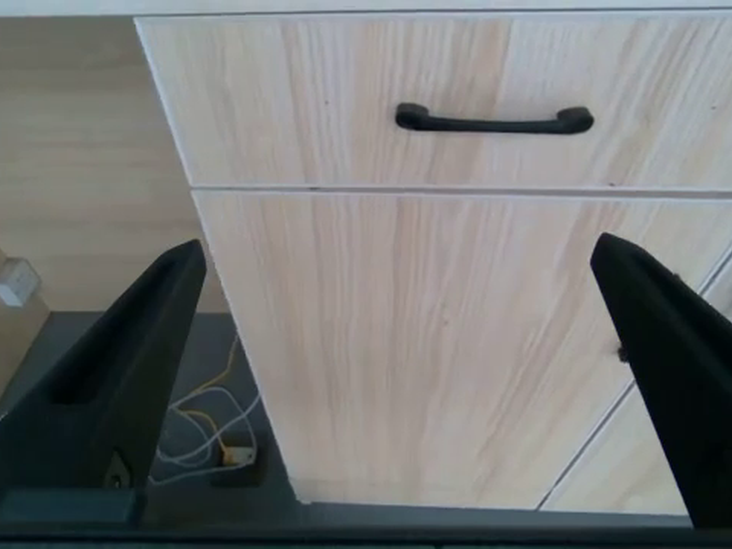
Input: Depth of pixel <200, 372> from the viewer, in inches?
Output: 49.1 in
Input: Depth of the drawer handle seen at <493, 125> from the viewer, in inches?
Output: 12.2 in
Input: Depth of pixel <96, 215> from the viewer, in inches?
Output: 42.7 in
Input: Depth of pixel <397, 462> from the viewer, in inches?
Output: 31.5 in
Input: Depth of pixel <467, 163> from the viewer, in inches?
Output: 13.6 in
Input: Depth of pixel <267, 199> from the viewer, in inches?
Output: 14.6 in
